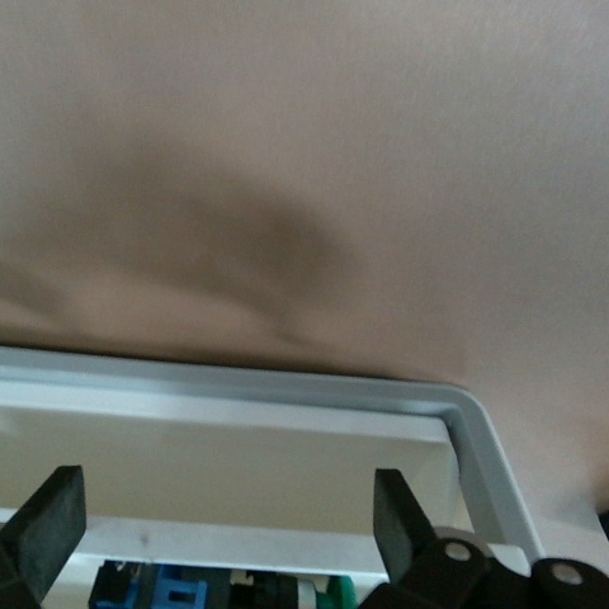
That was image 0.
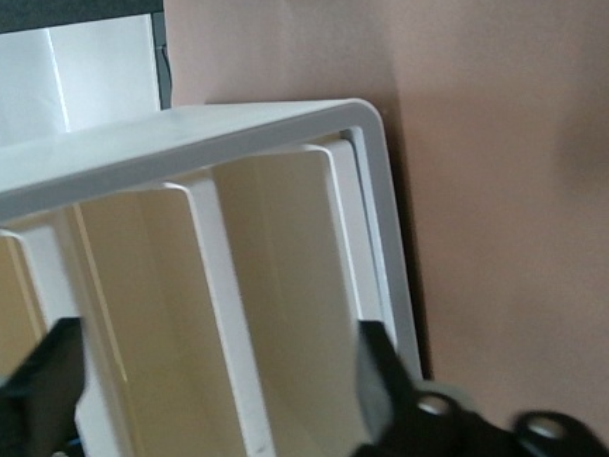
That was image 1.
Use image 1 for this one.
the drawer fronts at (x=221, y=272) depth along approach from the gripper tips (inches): 2.8
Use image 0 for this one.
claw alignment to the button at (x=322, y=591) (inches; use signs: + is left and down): -1.2, 1.3
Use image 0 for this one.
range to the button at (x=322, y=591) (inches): 6.5
